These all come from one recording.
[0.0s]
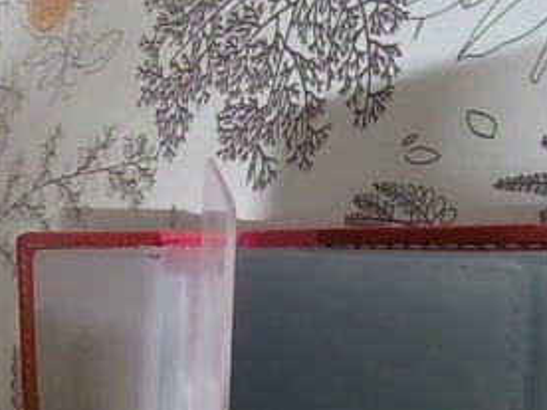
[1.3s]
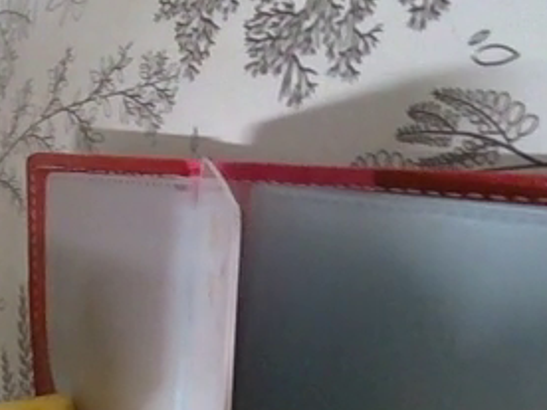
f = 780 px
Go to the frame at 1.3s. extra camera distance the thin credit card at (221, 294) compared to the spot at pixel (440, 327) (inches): 1.3
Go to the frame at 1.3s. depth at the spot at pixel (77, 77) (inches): 7.5
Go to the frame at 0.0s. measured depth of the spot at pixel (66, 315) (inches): 6.5
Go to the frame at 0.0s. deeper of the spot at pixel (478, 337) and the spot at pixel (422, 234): spot at pixel (422, 234)
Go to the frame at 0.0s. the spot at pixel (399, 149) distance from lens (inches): 4.6
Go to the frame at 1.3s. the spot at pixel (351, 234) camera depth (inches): 3.8
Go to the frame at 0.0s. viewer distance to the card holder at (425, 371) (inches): 3.5
